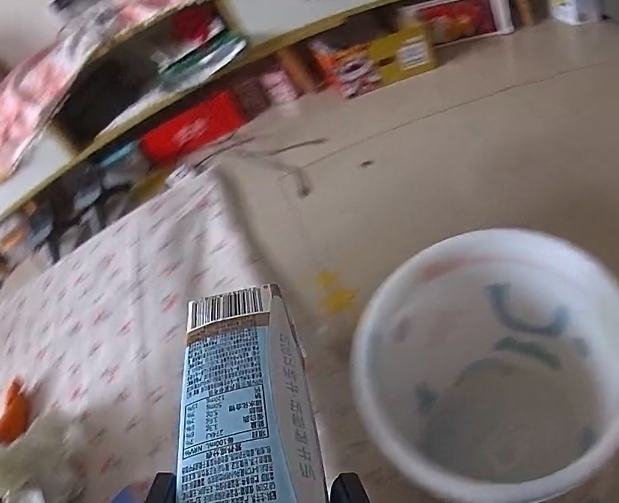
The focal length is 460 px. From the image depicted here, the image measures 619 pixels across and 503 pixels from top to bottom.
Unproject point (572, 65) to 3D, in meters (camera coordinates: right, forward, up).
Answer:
(0.689, 1.011, 0.533)

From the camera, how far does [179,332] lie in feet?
1.097

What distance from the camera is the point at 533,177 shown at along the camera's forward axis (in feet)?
2.536

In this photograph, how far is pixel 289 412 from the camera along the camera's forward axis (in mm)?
114

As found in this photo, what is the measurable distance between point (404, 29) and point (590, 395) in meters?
1.049

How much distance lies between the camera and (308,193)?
0.940 m

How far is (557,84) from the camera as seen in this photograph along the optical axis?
967mm

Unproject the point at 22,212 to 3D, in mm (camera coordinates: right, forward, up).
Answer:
(-822, 1170, 161)

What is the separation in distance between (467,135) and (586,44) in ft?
2.095

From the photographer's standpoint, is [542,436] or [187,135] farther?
[187,135]

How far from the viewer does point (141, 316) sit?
0.363m

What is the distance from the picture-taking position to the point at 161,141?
4.013 feet

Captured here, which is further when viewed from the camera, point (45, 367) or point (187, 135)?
point (187, 135)

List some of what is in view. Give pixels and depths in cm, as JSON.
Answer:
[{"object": "white bin", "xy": [495, 367], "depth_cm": 39.3}, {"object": "light-blue drink carton", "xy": [245, 464], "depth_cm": 10.1}]

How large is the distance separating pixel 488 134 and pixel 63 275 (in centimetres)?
81.8

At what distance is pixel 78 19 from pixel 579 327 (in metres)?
1.270

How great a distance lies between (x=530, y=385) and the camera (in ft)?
1.254

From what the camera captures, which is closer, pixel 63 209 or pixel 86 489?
pixel 86 489
